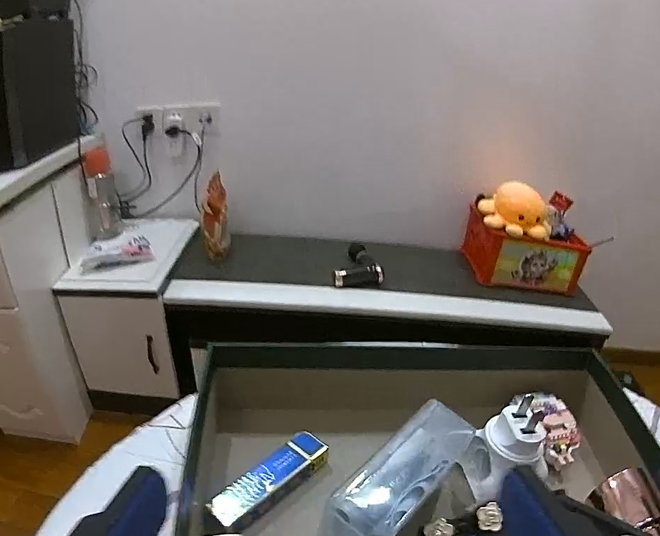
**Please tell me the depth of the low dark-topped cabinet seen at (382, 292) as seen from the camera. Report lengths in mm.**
about 1037 millimeters

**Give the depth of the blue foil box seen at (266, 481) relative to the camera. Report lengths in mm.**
about 212 millimeters

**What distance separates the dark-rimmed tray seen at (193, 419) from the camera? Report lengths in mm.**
about 200 millimeters

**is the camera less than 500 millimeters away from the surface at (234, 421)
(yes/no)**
yes

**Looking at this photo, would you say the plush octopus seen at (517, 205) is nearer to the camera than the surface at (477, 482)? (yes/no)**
no

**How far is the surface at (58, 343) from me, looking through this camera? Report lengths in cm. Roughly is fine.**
about 95 centimeters

